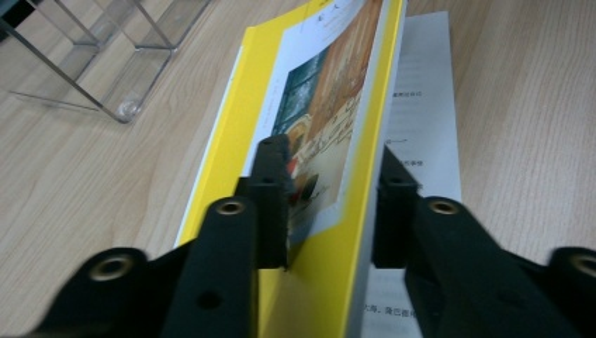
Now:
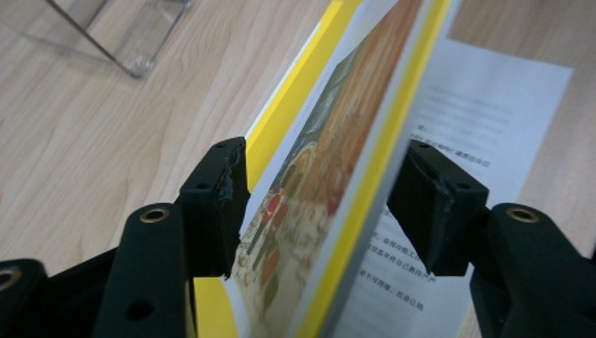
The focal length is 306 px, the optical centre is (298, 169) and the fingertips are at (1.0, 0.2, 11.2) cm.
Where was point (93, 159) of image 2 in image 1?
[76, 209]
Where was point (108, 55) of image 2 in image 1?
[97, 103]
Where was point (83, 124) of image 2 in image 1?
[67, 174]
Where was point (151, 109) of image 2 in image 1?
[138, 152]
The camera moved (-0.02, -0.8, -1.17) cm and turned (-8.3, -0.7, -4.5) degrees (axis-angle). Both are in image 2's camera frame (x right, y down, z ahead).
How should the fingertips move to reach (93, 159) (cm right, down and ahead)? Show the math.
Same point in image 1: (76, 209)
Lens distortion: small
Corrected for the turn = (76, 209) rotated by (8.3, 0.7, 4.5) degrees = (82, 147)
Parallax in y = 147 − 159 = -12 px
Pixels from centre = 147 − 169 = -22 px
Depth = (focal length × move down − pixels from centre × move ahead) / parallax = (306 × (-0.8) − (-22) × (-1.17)) / (-12) = (-244.8 − 25.74) / (-12) = -270.54 / (-12) = 22.5 cm
Right of the camera ≈ -15.2 cm
Down from the camera ≈ -0.7 cm
Offset = (right, down, depth) − fingertips = (-15.2, -0.7, 22.5) − (1.0, 0.2, 11.2) = (-16.2, -0.9, 11.3) cm
Between the fingers? no
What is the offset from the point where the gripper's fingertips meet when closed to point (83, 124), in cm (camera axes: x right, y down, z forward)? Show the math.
Same point in image 1: (67, 174)
Lens distortion: small
Corrected for the turn = (67, 174) rotated by (8.3, 0.7, 4.5) degrees = (72, 111)
Parallax in y = 111 − 124 = -13 px
Pixels from centre = 111 − 169 = -58 px
Depth = (focal length × move down − pixels from centre × move ahead) / parallax = (306 × (-0.8) − (-58) × (-1.17)) / (-13) = (-244.8 − 67.86) / (-13) = -312.66 / (-13) = 24.1 cm
Right of the camera ≈ -17.1 cm
Down from the camera ≈ -3.6 cm
Offset = (right, down, depth) − fingertips = (-17.1, -3.6, 24.1) − (1.0, 0.2, 11.2) = (-18.1, -3.8, 12.9) cm
Between the fingers? no
